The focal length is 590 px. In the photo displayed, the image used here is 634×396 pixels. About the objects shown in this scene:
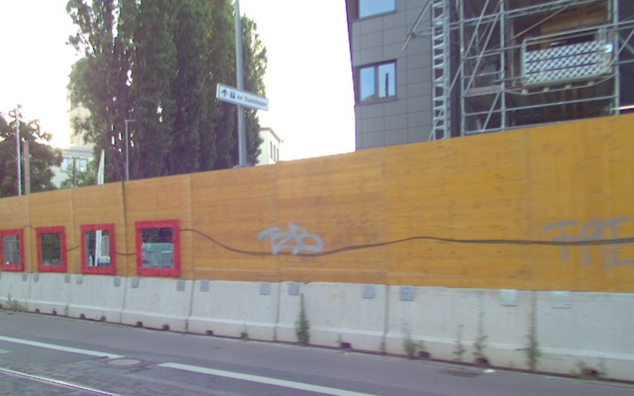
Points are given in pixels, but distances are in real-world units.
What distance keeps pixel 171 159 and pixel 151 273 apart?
3047 centimetres

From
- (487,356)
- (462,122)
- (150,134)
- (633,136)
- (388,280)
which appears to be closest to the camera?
(633,136)

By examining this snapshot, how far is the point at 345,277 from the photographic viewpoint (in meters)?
9.34

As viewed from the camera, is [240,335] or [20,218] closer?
[240,335]

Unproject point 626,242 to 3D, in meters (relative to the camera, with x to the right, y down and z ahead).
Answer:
(3.50, 0.52, 7.40)

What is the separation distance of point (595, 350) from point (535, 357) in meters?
0.65

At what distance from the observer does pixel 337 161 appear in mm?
9419

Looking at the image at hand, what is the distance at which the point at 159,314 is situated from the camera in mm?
11271

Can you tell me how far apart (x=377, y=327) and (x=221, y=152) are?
44276 millimetres

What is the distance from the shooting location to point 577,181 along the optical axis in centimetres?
762

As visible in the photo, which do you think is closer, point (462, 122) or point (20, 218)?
point (20, 218)

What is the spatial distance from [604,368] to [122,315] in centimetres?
863

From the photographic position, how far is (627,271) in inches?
292

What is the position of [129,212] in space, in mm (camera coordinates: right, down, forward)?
(-3957, 270, 12009)

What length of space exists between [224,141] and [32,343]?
143ft

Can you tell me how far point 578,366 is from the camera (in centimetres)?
743

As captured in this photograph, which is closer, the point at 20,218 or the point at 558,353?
the point at 558,353

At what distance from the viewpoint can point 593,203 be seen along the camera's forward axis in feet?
24.9

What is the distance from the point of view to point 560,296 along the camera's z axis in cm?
772

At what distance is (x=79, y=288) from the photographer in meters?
12.9

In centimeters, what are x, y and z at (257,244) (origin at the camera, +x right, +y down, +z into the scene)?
(-106, 78, 1029)

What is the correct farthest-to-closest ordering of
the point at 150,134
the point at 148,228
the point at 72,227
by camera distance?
the point at 150,134, the point at 72,227, the point at 148,228

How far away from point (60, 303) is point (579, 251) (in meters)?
11.0
